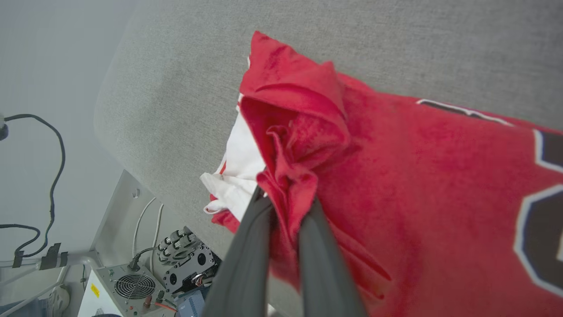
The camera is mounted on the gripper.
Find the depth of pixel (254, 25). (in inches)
about 9.3 inches

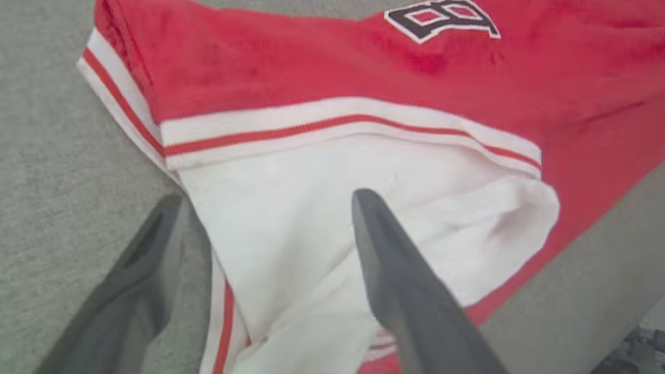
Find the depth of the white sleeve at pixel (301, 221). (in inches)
about 6.4 inches

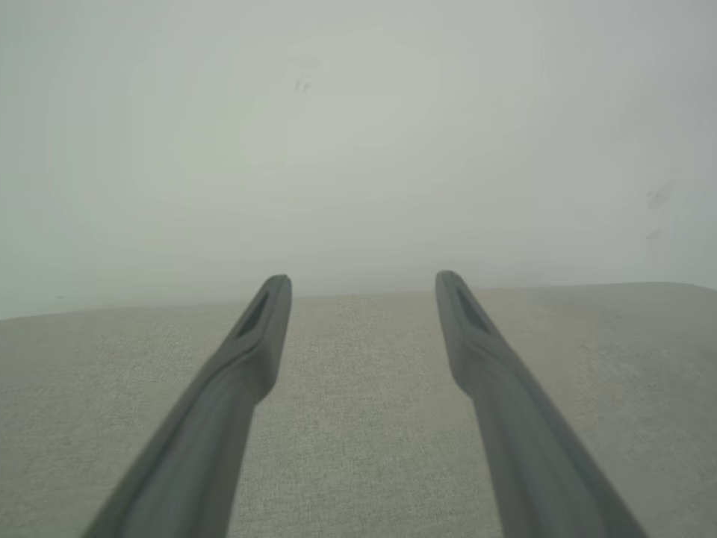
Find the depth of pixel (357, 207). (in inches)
about 24.1 inches

